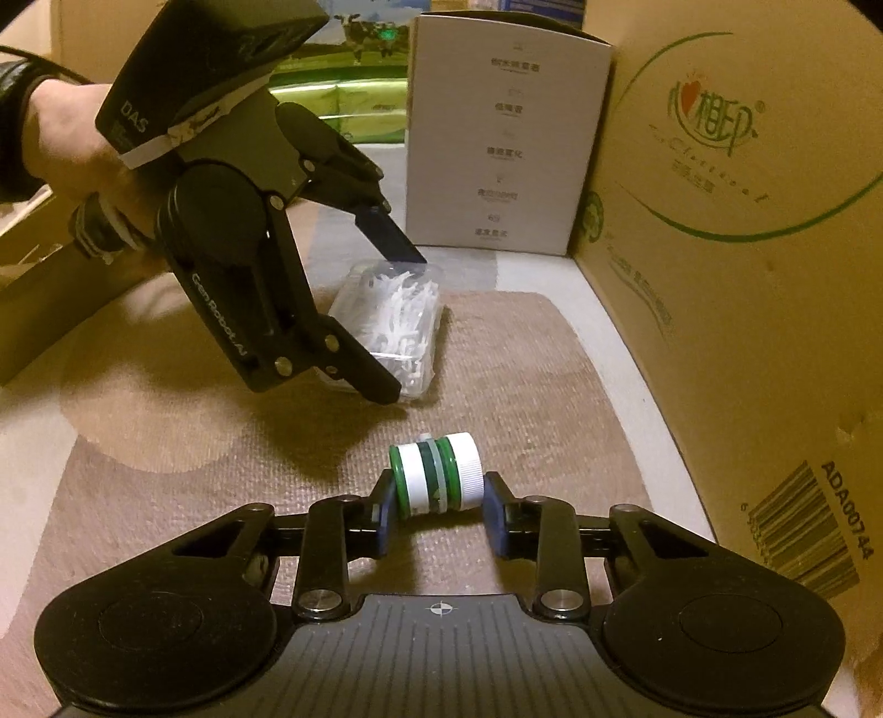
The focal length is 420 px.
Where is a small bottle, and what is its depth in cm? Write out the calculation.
Pixel: (440, 474)
Edge pixels: (395, 480), (481, 466)
Apparent size = √((481 - 395)² + (480 - 466)²) = 87 px
Physical size ≈ 2.9 cm
Depth = focal length × physical size / apparent size = 420 × 2.9 / 87 = 14.0 cm
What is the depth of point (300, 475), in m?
0.173
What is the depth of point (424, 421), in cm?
19.8
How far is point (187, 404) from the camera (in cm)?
19.3
